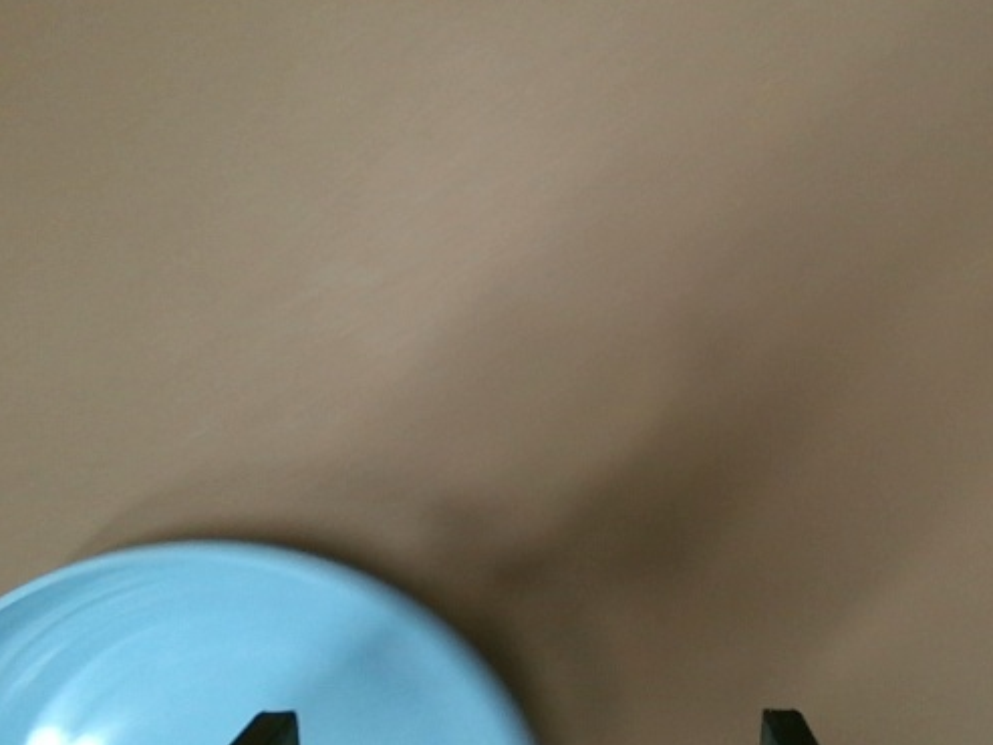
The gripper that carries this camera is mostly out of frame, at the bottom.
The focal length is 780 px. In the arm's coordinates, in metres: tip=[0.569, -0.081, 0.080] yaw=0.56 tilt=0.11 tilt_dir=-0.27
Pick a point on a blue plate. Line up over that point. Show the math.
Blue plate: pixel (95, 689)
Going straight down, the gripper lands at: (530, 580)
Gap right in the image ≈ -0.134 m
Gap up in the image ≈ -0.026 m
Image right, in the arm's axes = (cos(yaw), sin(yaw)) = (cos(0.56), sin(0.56)) = (0.847, 0.531)
Image up, in the arm's axes = (-sin(yaw), cos(yaw)) = (-0.531, 0.847)
Move = gap right × image right + gap up × image up = -0.134 × (0.847, 0.531) + (-0.026) × (-0.531, 0.847) = (-0.100, -0.093) m
New position = tip + move = (0.569, -0.081) + (-0.100, -0.093) = (0.469, -0.174) m
Length of the move = √((-0.100)² + (-0.093)²) = 0.137 m
Already lined up (within 0.02 m)? 0.137 ≥ 0.02, so no
